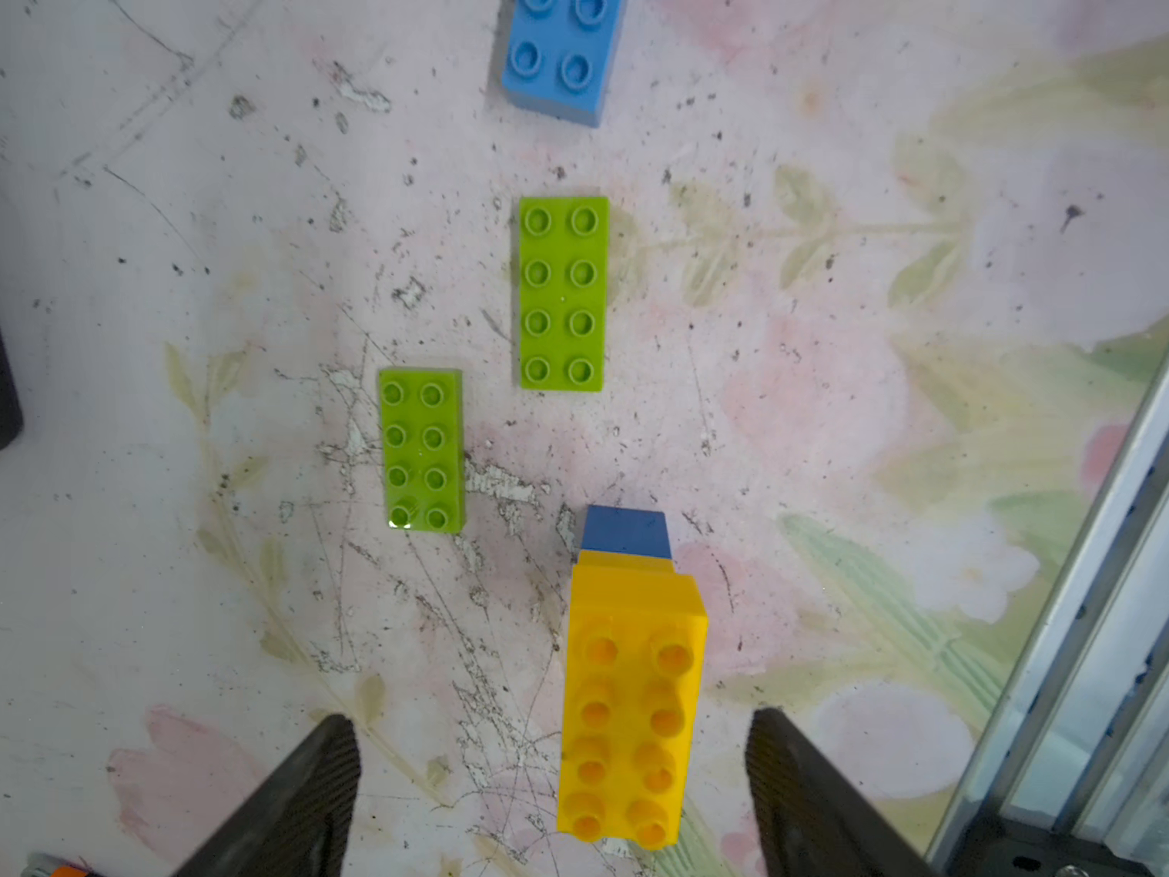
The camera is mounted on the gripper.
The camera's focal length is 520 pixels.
Would the green building block at column 561, row 225 go between two walls 0.02 m apart? Write 1 for yes and 0 for no. 0
distance camera the green building block at column 561, row 225
I need it in metres. 0.182 m
